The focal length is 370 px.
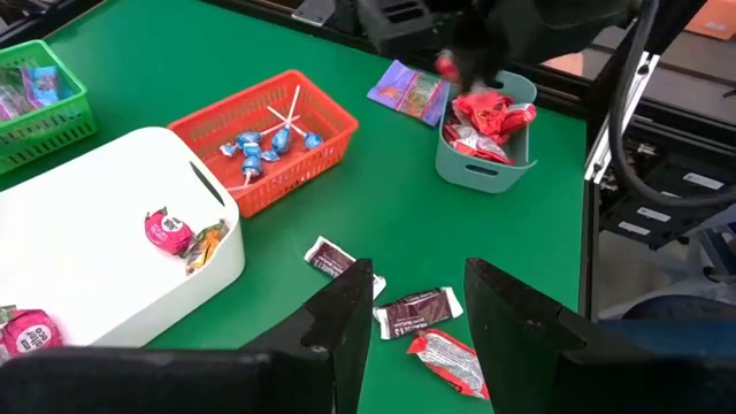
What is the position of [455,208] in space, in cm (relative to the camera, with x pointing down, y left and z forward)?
(-0.2, -9.3, 40.6)

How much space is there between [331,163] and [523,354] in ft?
1.191

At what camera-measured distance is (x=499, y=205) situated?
0.416 meters

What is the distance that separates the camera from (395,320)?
1.055ft

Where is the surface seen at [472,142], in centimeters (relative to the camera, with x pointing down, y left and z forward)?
(-7.0, -10.2, 37.7)

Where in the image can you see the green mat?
[380, 207]

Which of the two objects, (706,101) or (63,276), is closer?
(63,276)

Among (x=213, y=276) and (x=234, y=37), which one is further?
(x=234, y=37)

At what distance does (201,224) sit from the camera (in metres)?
0.351

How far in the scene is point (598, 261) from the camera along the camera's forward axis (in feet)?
1.270

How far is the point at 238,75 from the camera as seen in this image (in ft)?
1.603

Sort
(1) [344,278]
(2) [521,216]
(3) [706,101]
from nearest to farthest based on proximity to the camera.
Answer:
(1) [344,278] < (2) [521,216] < (3) [706,101]

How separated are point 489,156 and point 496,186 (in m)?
0.034

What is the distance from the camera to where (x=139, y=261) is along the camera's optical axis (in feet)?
1.082

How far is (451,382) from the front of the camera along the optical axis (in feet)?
0.973

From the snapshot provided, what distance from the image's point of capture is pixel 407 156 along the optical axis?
0.441 metres

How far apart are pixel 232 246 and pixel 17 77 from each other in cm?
29.9

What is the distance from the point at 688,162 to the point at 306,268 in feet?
1.691
